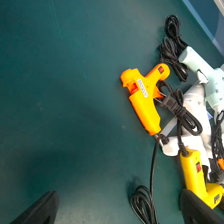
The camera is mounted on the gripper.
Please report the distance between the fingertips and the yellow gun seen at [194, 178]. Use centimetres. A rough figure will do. 15 cm
